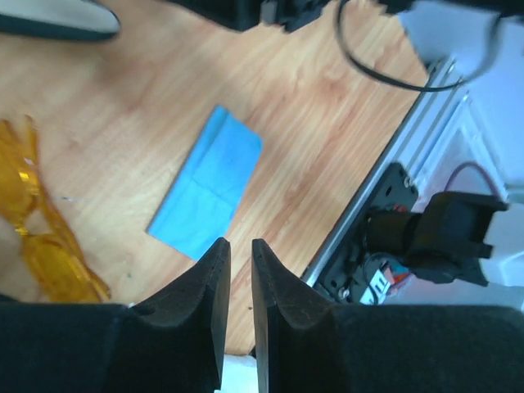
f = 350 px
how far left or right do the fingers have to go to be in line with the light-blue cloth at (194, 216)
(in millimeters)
Roughly 44 millimeters to the left for the light-blue cloth at (194, 216).
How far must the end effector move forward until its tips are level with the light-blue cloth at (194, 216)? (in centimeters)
That'd be 11.5 centimeters.
